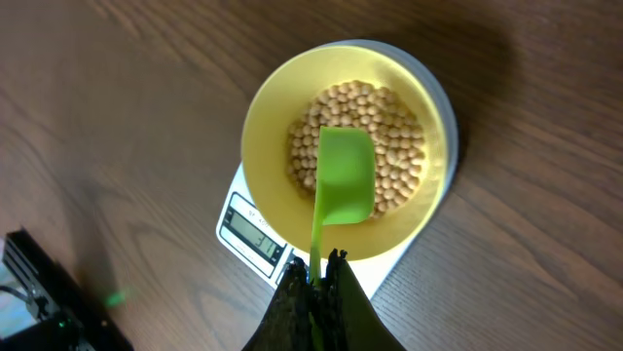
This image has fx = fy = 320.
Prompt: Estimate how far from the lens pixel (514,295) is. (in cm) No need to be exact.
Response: 22 cm, roughly.

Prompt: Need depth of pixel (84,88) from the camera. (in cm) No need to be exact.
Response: Pixel (84,88) sits about 40 cm away.

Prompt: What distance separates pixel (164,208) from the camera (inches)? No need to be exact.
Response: Somewhere near 14 in.

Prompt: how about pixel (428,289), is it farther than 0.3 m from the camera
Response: No

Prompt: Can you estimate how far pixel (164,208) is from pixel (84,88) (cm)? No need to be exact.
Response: Straight line: 19 cm.

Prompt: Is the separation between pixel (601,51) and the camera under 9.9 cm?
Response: No

